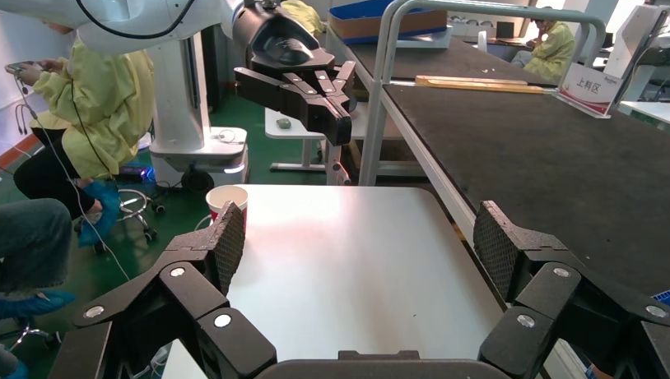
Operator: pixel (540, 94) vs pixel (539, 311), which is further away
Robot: Pixel (540, 94)
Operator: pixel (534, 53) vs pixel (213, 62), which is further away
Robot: Pixel (534, 53)
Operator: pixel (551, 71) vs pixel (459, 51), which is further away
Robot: Pixel (551, 71)
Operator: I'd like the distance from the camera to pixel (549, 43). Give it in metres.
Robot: 3.60 m
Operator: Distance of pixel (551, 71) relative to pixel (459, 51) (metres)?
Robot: 2.50 m
